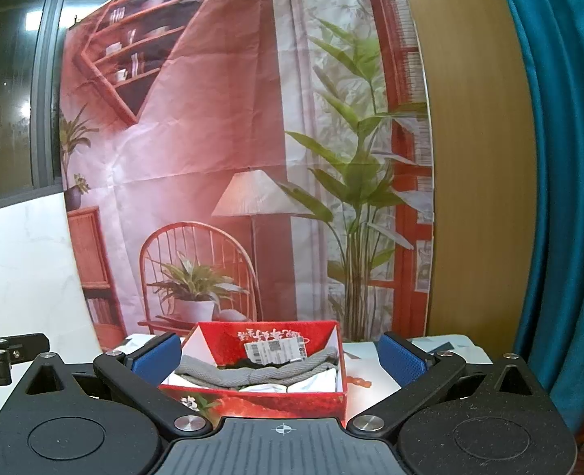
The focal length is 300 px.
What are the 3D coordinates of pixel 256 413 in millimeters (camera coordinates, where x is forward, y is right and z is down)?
(397, -52, 262)

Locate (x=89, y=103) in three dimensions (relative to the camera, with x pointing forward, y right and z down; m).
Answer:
(0.822, -0.705, -0.492)

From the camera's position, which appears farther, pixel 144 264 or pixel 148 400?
pixel 144 264

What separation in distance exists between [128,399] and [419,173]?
80.3 centimetres

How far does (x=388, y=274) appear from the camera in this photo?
0.81m

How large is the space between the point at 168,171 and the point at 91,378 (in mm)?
860

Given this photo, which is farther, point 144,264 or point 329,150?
point 144,264

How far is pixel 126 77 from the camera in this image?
2.576 feet

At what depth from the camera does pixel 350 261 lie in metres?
0.82

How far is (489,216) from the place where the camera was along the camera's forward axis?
2.109 feet

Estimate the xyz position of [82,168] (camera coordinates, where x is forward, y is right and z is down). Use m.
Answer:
(0.872, -0.738, -0.262)

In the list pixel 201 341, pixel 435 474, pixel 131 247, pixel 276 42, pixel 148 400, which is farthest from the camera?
pixel 131 247

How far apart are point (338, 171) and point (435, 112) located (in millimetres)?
313

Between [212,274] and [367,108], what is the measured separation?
647 millimetres

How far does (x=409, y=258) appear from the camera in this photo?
787 mm

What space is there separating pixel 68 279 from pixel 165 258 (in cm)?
62.3

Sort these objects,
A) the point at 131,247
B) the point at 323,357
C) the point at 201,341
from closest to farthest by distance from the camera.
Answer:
the point at 323,357 < the point at 201,341 < the point at 131,247

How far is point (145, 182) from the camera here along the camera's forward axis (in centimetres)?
85.4

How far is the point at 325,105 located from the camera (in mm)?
739

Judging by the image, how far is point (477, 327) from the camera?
70.4cm

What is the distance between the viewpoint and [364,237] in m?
0.80

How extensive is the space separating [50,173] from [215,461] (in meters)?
1.58
